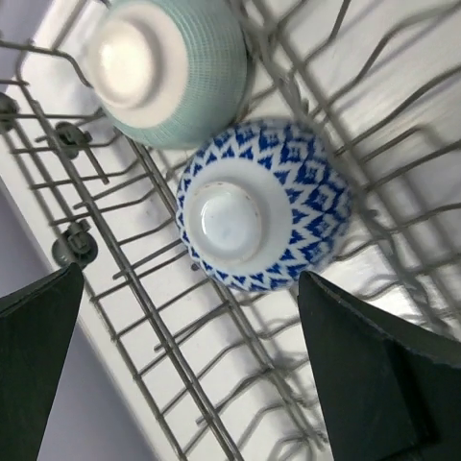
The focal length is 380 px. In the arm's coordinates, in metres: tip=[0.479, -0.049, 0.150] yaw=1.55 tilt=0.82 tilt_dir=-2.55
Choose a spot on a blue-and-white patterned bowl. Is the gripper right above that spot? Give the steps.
Blue-and-white patterned bowl: pixel (264, 213)
Where the gripper would land: (257, 242)
Offset right in the image ≈ 0.003 m
Offset up in the image ≈ 0.015 m
Image right, in the arm's axes = (cos(yaw), sin(yaw)) = (cos(1.55), sin(1.55)) = (0.021, 1.000)
Image up, in the arm's axes = (-sin(yaw), cos(yaw)) = (-1.000, 0.021)
Move = offset right · image right + offset up · image up = 0.003 · (0.021, 1.000) + 0.015 · (-1.000, 0.021) = (-0.015, 0.003) m
Target = tip + move = (0.479, -0.049) + (-0.015, 0.003) = (0.464, -0.046) m
Distance to move = √((-0.015)² + 0.003²) = 0.015 m
Lined up (within 0.02 m)? 0.015 < 0.02, so yes
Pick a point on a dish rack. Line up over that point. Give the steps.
Dish rack: pixel (402, 85)
Where the gripper would land: (257, 242)
Offset right in the image ≈ 0.055 m
Offset up in the image ≈ 0.084 m
Image right, in the arm's axes = (cos(yaw), sin(yaw)) = (cos(1.55), sin(1.55)) = (0.021, 1.000)
Image up, in the arm's axes = (-sin(yaw), cos(yaw)) = (-1.000, 0.021)
Move = offset right · image right + offset up · image up = 0.055 · (0.021, 1.000) + 0.084 · (-1.000, 0.021) = (-0.083, 0.057) m
Target = tip + move = (0.479, -0.049) + (-0.083, 0.057) = (0.396, 0.008) m
Distance to move = √((-0.083)² + 0.057²) = 0.101 m
Already lined up (within 0.02 m)? 0.101 ≥ 0.02, so no
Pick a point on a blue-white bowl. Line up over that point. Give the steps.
Blue-white bowl: pixel (165, 69)
Where the gripper would land: (257, 242)
Offset right in the image ≈ -0.059 m
Offset up in the image ≈ 0.092 m
Image right, in the arm's axes = (cos(yaw), sin(yaw)) = (cos(1.55), sin(1.55)) = (0.021, 1.000)
Image up, in the arm's axes = (-sin(yaw), cos(yaw)) = (-1.000, 0.021)
Move = offset right · image right + offset up · image up = -0.059 · (0.021, 1.000) + 0.092 · (-1.000, 0.021) = (-0.093, -0.057) m
Target = tip + move = (0.479, -0.049) + (-0.093, -0.057) = (0.386, -0.106) m
Distance to move = √((-0.093)² + (-0.057)²) = 0.109 m
Already lined up (within 0.02 m)? 0.109 ≥ 0.02, so no
